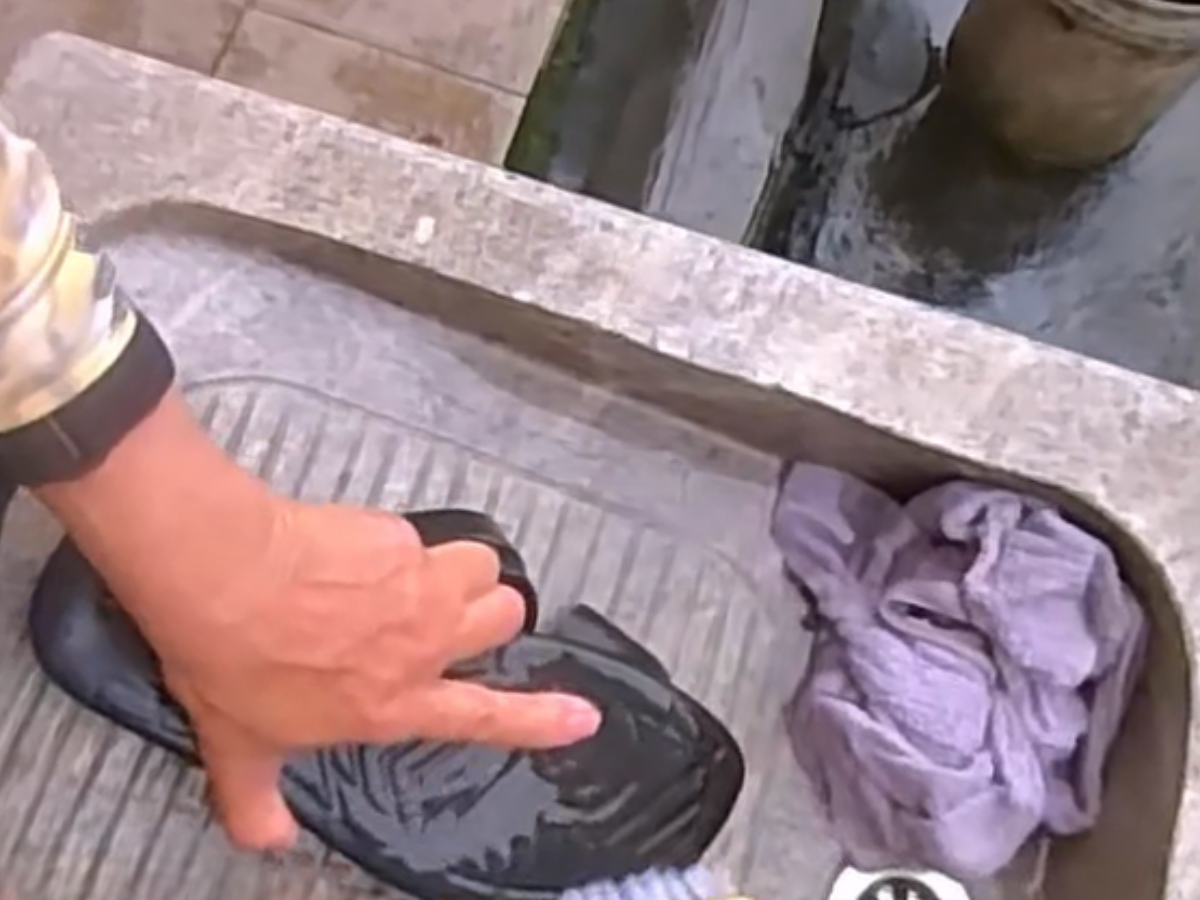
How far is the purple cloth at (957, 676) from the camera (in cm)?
56.4
